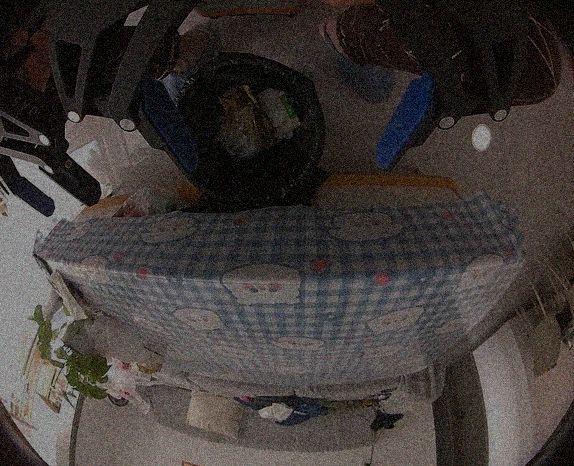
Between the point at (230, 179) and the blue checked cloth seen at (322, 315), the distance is 33 centimetres.
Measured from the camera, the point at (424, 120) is 7 centimetres away.
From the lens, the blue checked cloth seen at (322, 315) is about 32 centimetres away.
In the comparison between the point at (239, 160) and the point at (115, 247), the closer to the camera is the point at (115, 247).
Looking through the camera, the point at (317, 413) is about 110 centimetres away.
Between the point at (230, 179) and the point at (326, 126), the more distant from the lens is the point at (326, 126).
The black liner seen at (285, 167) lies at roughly 45 centimetres from the camera.
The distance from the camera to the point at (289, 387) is 102 centimetres.
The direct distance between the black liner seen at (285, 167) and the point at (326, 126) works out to 24 centimetres.
